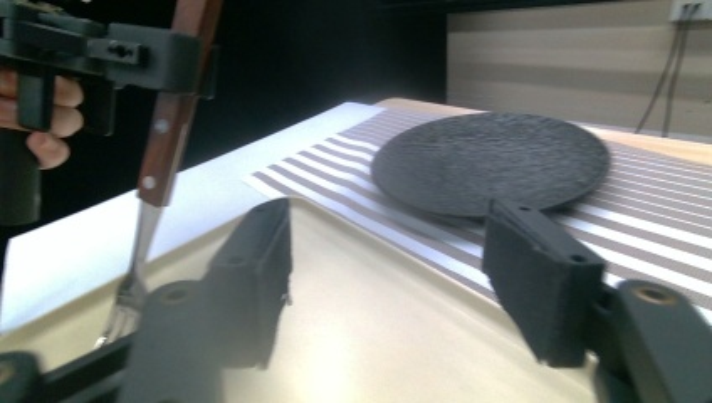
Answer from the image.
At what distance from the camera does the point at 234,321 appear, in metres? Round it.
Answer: 0.07 metres.
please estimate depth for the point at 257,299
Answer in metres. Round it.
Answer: 0.07 metres.
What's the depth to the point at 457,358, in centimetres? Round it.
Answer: 19 centimetres.
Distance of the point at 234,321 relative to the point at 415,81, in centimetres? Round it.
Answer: 128 centimetres.
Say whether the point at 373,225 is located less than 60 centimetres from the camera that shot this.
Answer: Yep.
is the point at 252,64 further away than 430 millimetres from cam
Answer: Yep.
